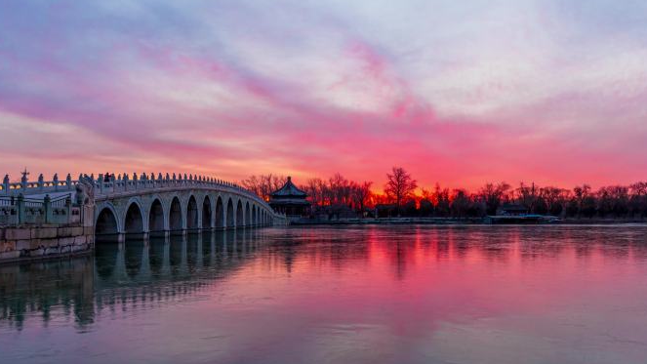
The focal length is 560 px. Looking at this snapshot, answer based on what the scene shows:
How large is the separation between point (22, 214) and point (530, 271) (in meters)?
17.2

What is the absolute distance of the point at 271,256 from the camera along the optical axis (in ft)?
81.2

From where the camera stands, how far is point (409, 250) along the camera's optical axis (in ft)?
91.7

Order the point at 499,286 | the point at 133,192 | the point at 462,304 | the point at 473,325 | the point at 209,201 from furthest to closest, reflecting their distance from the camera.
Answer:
the point at 209,201 → the point at 133,192 → the point at 499,286 → the point at 462,304 → the point at 473,325

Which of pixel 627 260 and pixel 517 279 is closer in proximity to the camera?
pixel 517 279

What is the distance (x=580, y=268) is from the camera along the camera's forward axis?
19.1m

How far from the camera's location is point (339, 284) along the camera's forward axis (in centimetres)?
1513

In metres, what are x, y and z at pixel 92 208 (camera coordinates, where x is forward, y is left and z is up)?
(25.66, 10.55, -1.20)

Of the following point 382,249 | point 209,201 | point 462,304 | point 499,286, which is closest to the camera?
point 462,304

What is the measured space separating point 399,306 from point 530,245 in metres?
22.1

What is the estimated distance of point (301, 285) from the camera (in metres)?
15.0

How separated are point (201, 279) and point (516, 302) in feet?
29.2

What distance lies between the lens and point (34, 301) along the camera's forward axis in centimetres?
1252

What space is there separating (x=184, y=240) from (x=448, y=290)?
27.6 meters

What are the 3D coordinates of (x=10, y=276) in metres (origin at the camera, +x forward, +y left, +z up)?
(16.28, 9.06, -2.74)

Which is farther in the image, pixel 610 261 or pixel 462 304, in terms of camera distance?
pixel 610 261

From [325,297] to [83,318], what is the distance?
5144 mm

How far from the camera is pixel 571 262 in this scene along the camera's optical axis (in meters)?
21.5

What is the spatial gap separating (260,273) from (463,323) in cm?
900

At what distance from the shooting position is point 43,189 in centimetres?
2506

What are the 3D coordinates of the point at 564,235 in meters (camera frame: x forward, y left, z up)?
(44.13, -18.85, -4.20)

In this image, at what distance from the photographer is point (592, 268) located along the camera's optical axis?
62.8ft

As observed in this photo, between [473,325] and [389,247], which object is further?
[389,247]
